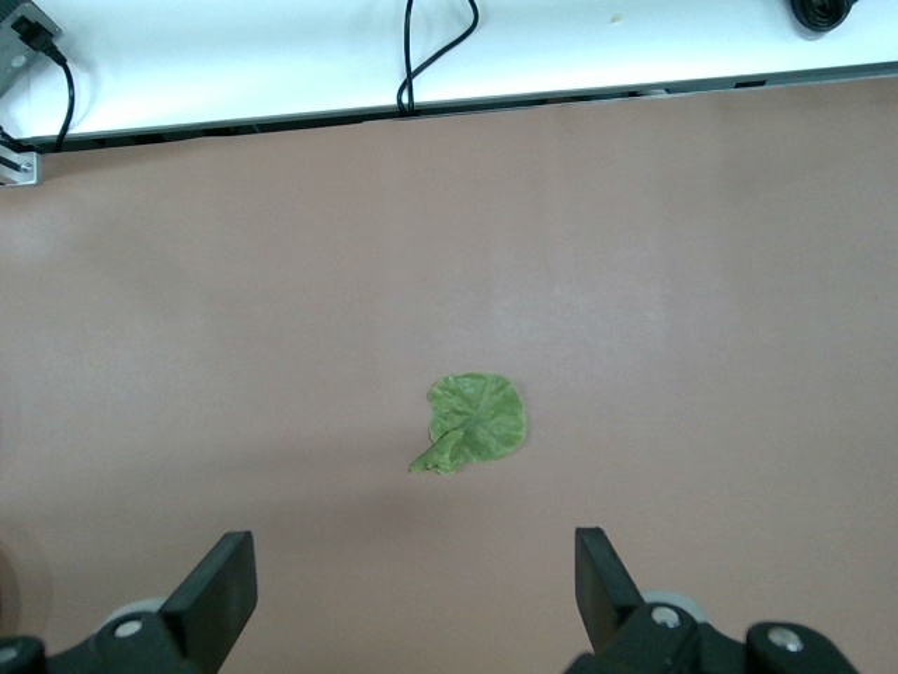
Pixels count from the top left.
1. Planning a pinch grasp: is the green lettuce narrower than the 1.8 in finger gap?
No.
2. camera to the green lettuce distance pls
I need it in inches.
24.5
